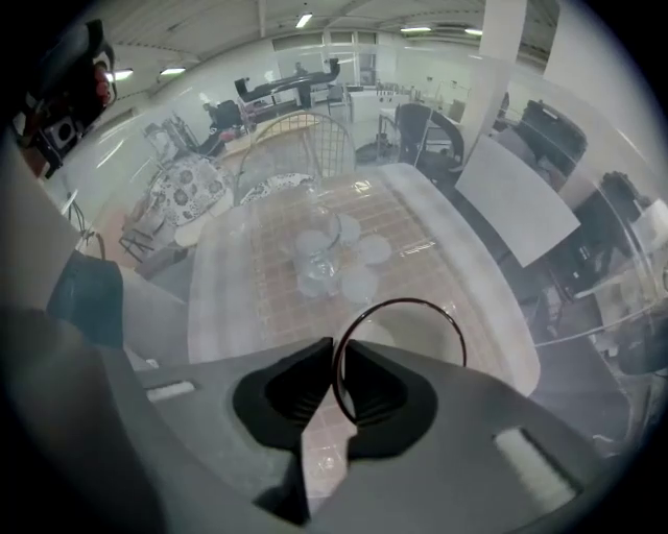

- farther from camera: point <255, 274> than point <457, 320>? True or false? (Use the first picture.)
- True
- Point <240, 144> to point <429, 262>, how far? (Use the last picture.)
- 1.768 m
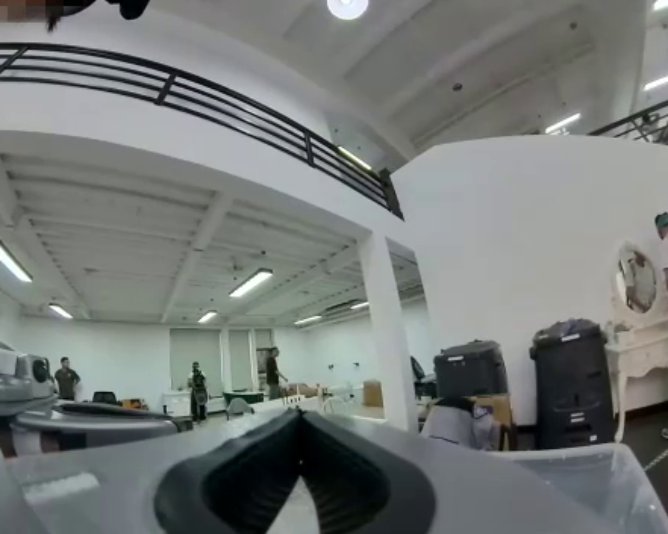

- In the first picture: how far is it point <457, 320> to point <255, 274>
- 0.367 m
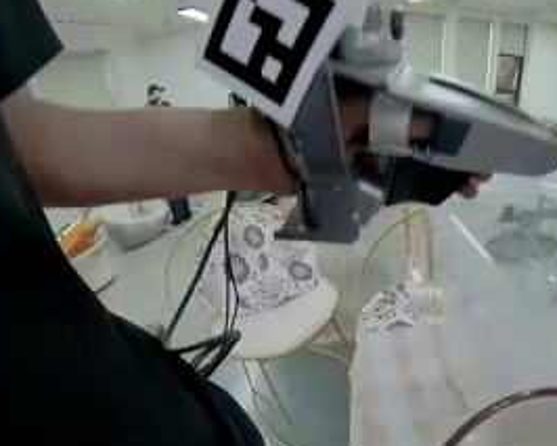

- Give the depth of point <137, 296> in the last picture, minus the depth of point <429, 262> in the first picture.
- 2.813 m
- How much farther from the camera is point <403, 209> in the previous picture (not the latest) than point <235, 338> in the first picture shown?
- 3.028 m
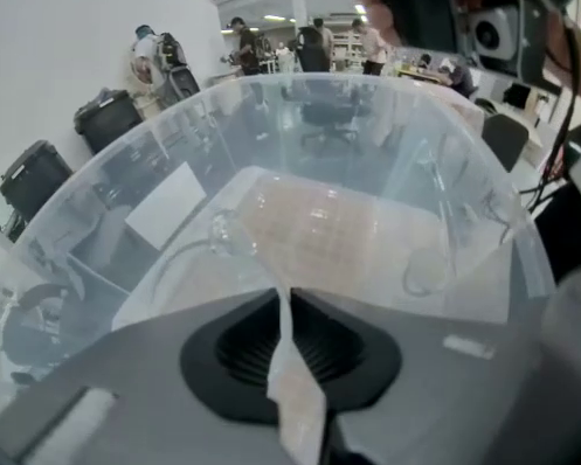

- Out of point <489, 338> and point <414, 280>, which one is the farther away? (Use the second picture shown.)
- Point <414, 280>
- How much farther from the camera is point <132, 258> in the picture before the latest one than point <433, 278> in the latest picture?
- 3.587 m
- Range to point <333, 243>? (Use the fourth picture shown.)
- 0.398 m
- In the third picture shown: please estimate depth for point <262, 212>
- 1.185 m
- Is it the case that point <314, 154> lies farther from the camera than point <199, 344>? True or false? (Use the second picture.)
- False
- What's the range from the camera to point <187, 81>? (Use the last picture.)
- 1.347 m
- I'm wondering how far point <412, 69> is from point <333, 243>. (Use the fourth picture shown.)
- 3.118 m
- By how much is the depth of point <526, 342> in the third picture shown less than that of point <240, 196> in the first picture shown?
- 0.293 m
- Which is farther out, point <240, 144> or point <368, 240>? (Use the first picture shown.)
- Point <240, 144>
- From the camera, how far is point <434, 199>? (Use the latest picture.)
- 0.365 m
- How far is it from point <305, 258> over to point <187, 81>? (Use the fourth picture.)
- 2.308 m
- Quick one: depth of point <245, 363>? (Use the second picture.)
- 5.208 m
